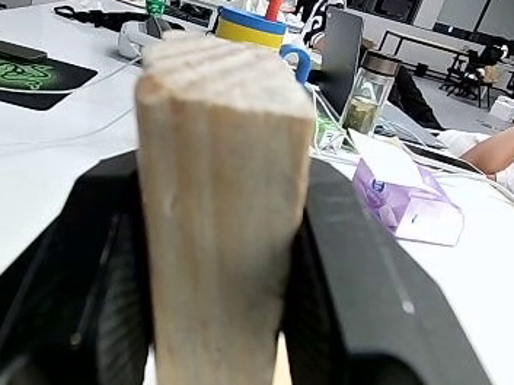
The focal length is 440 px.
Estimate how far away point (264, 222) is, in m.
0.066
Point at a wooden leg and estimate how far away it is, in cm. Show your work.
Pixel: (223, 215)
Opposite edges: (147, 242), (291, 242)
Span in pixels = 291 - 147 = 144 px
Real span ≈ 2.2 cm
Distance = focal length × real span / span in pixels = 440 × 2.2 / 144 = 6.7 cm
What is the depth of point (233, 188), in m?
0.064
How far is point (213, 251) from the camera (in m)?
0.068
